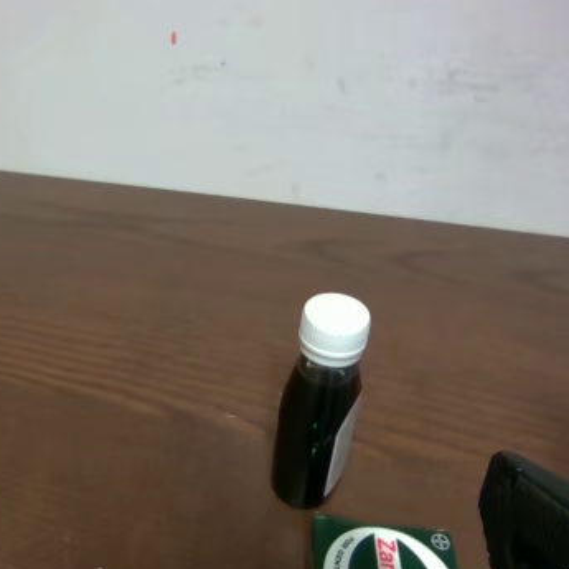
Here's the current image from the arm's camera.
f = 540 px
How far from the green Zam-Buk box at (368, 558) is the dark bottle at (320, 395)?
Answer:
2.8 inches
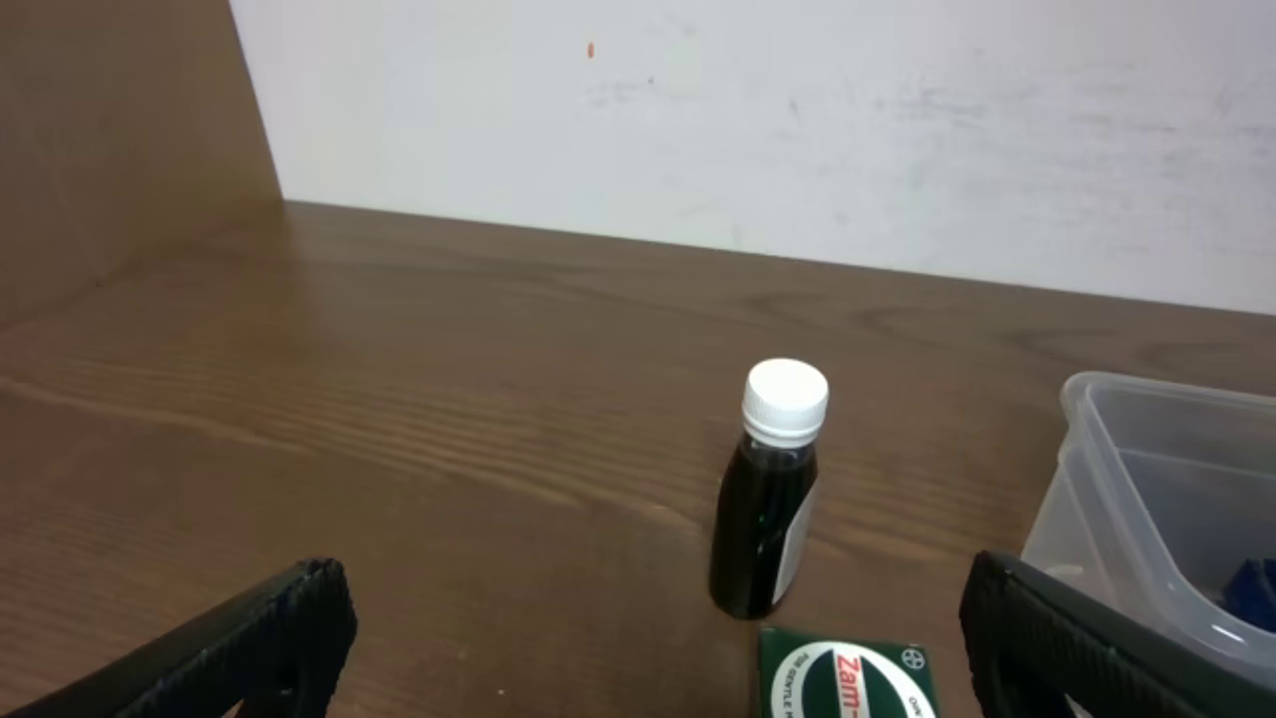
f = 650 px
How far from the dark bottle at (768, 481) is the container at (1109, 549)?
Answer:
4.4 inches
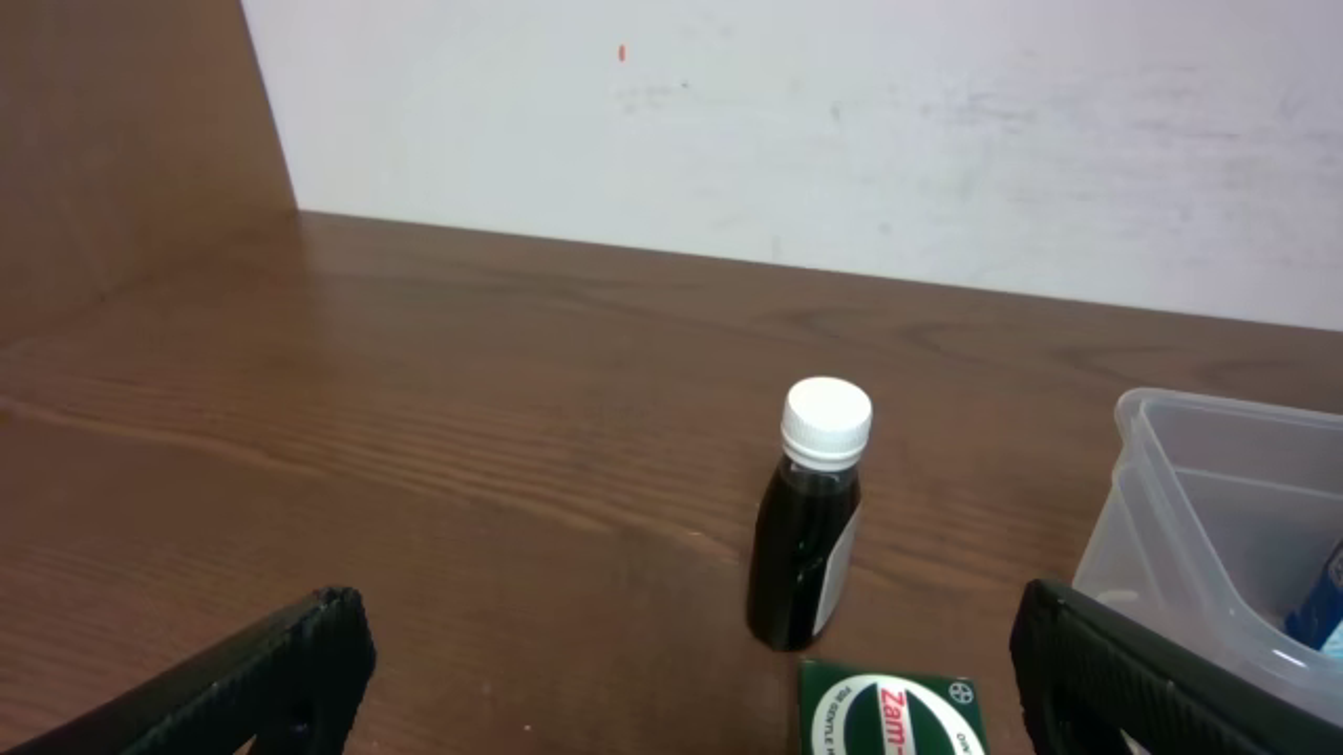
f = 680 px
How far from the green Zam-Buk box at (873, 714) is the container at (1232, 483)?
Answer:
6.9 inches
